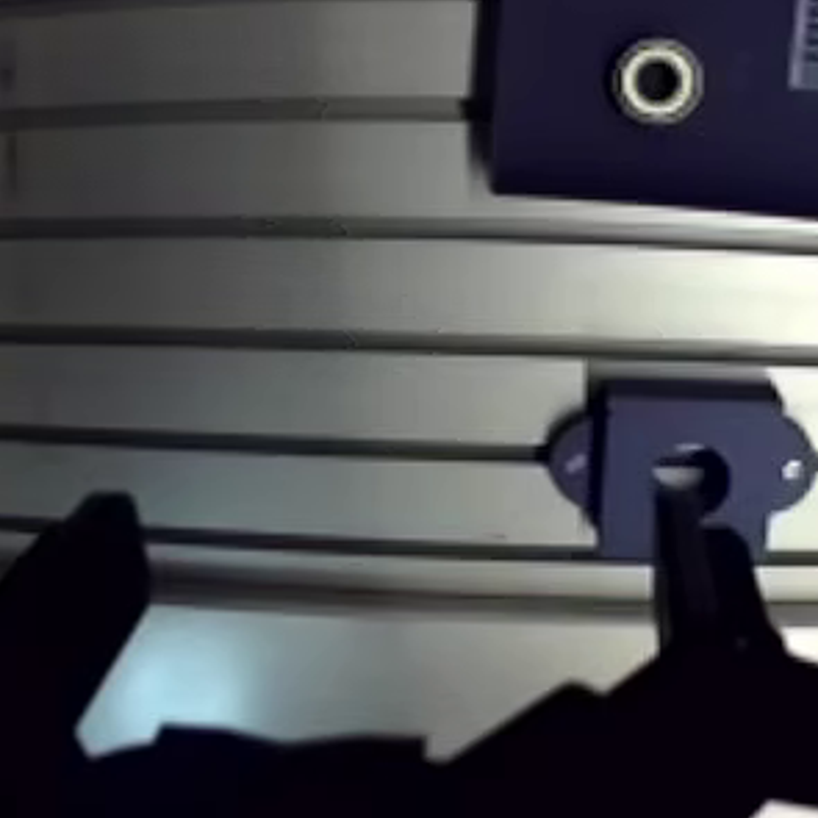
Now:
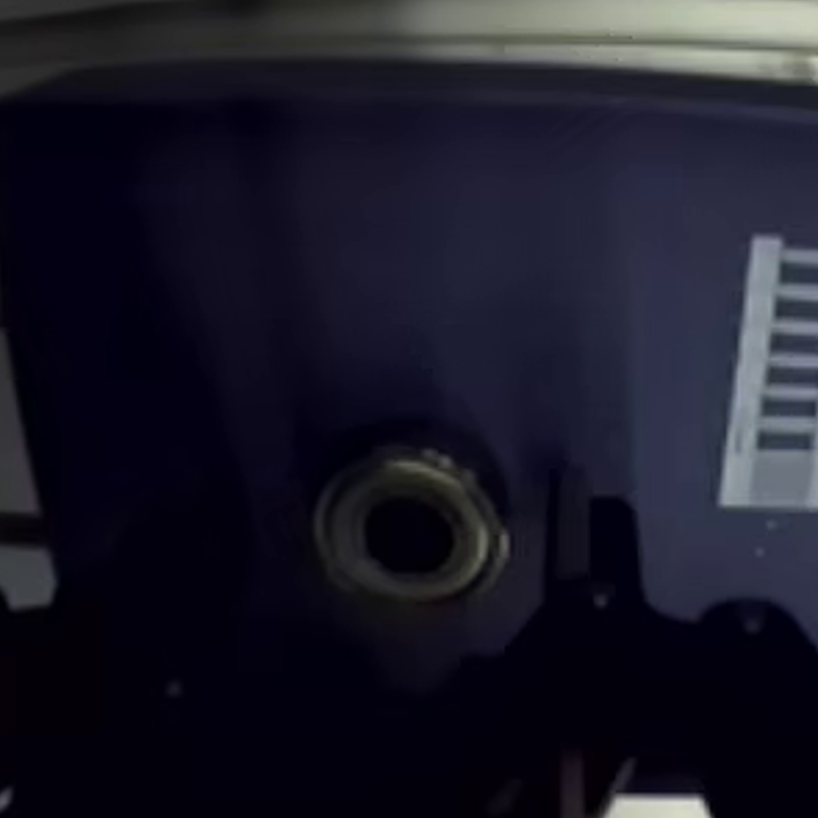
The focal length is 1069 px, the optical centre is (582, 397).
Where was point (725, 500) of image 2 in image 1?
[791, 84]
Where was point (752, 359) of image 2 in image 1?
[801, 19]
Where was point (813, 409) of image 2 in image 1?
out of view
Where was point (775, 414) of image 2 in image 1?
[811, 45]
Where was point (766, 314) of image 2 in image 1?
[806, 0]
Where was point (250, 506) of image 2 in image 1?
[577, 77]
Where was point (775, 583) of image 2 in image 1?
[813, 130]
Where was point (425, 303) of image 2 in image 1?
out of view
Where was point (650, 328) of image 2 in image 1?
[760, 2]
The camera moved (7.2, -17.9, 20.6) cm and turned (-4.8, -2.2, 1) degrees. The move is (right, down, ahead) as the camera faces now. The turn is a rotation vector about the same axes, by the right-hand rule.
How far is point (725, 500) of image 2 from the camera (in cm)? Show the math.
Match in image 1: (791, 84)
Lens distortion: too large to triangulate
Estimated depth ≈ 18.8 cm
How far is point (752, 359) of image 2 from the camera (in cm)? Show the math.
Match in image 1: (801, 19)
Lens distortion: too large to triangulate
Estimated depth ≈ 17.6 cm
